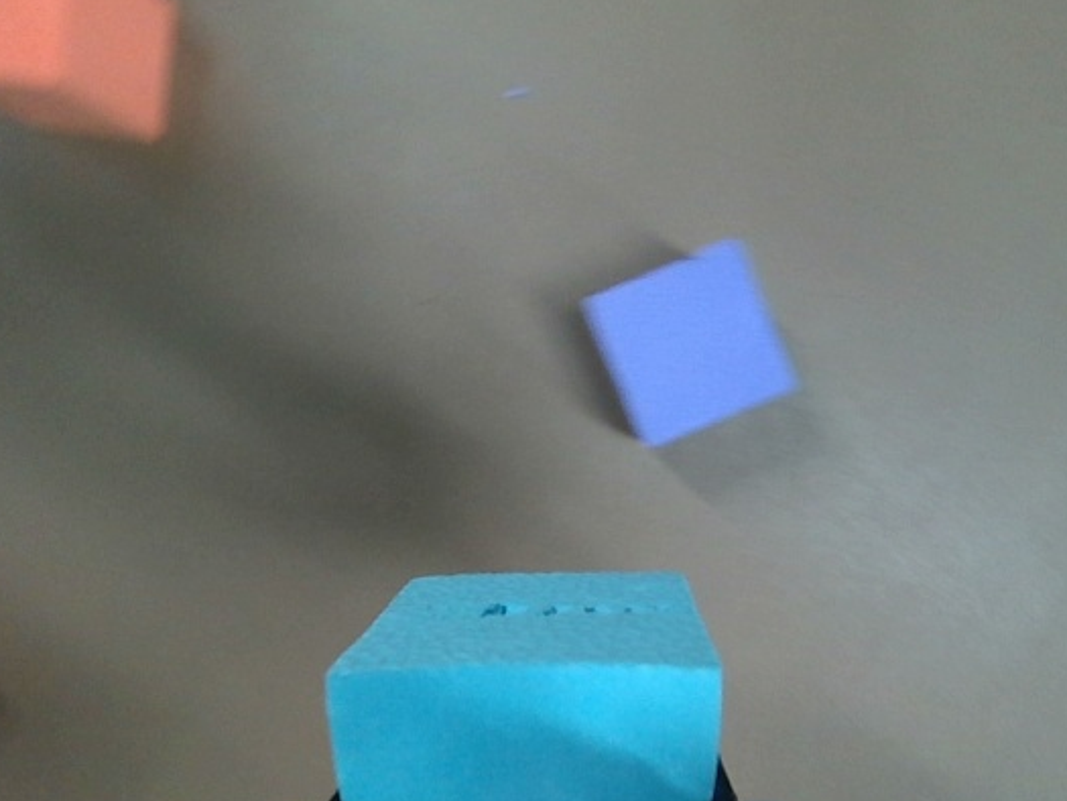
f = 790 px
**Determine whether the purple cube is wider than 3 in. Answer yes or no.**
no

